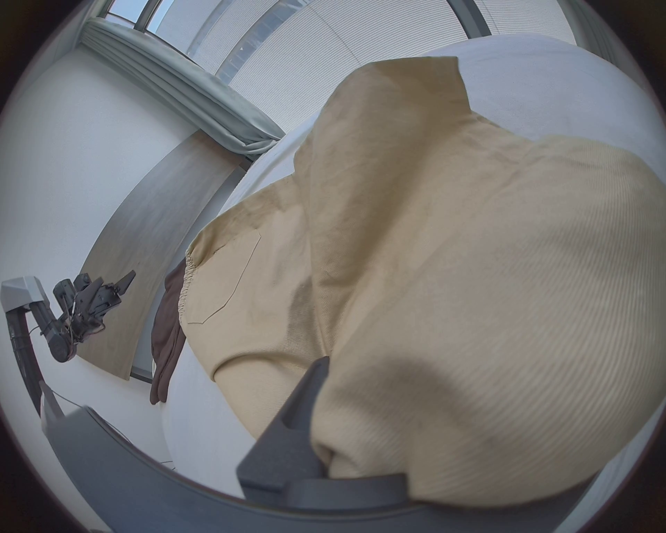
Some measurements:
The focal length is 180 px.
Measured from the camera, the closer of point <247, 154> and point <230, 200> is point <230, 200>.
Along the camera's viewing axis, point <187, 174> is 79.2 centimetres out.
Point <189, 390> has a depth from the camera of 18.9 centimetres.
Relative to the camera, point <247, 176> sits at a depth of 87.8 centimetres.
Of point <174, 281> and point <237, 122>, the one with the larger depth is point <237, 122>.
Point <247, 154> and point <189, 390> are 131.6 centimetres apart.
